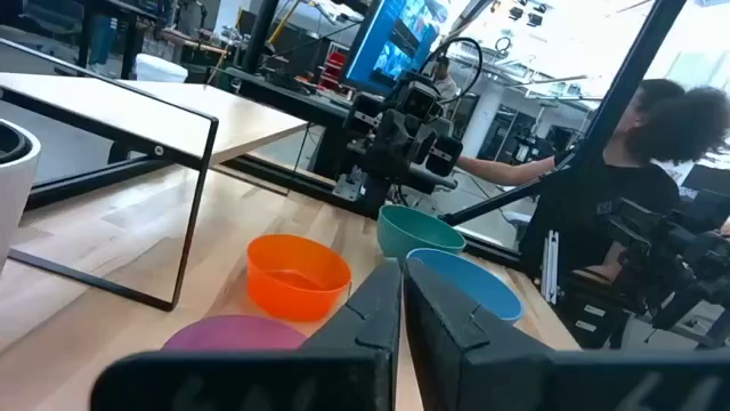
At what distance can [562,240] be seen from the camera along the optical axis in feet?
2.612

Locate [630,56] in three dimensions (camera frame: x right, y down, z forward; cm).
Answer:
(46.8, -27.3, 65.2)

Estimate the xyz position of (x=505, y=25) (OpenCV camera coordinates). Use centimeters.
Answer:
(155.4, -207.2, 413.8)

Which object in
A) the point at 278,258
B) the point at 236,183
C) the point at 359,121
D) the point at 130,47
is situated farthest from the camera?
the point at 130,47

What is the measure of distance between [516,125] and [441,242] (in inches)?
166.67

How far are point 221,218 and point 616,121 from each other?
0.710 m

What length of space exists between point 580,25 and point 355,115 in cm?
446.7

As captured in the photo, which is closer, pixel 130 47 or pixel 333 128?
pixel 333 128

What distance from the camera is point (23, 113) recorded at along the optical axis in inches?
11.88

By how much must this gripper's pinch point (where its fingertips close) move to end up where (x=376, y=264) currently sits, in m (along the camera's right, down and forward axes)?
(0.004, 0.065, 0.462)

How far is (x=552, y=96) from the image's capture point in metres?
4.235

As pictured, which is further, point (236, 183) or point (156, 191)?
point (236, 183)

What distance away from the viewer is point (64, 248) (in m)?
0.359

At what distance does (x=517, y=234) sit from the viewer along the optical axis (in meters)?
0.846

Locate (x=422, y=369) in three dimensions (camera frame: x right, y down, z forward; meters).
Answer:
(0.012, 0.035, 0.082)

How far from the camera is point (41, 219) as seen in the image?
0.386m

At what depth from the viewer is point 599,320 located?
0.795 metres

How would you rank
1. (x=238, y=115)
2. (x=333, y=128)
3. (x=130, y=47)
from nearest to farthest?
(x=238, y=115) < (x=333, y=128) < (x=130, y=47)

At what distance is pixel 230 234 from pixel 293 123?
0.696 ft

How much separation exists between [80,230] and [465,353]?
1.532 ft

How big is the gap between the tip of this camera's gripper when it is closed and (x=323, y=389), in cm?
7.5

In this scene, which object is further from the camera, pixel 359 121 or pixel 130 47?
pixel 130 47

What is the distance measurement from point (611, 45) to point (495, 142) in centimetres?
152.2

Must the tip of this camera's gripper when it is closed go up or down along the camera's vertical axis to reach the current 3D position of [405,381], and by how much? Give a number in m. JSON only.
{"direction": "down", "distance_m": 0.147}

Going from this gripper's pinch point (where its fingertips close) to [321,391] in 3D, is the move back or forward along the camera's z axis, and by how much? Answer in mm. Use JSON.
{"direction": "back", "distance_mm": 74}

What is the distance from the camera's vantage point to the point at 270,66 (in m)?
1.319

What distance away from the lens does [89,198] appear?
455 millimetres
